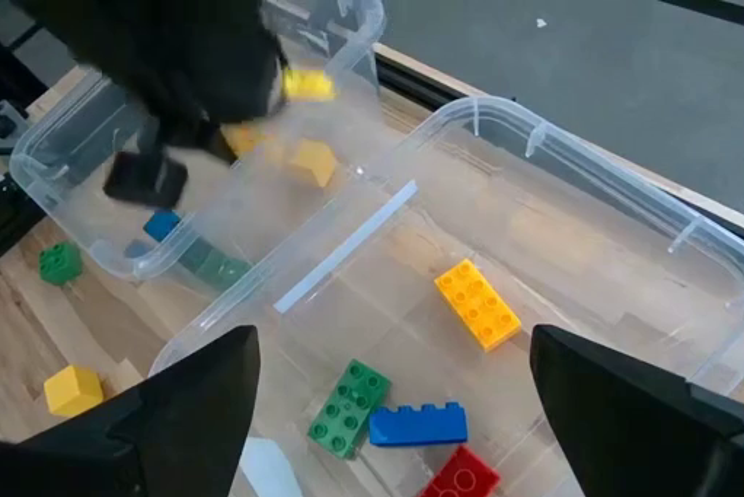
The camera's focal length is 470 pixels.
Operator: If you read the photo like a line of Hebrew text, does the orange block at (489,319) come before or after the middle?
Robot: before
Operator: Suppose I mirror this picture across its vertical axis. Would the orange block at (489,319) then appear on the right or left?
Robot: left
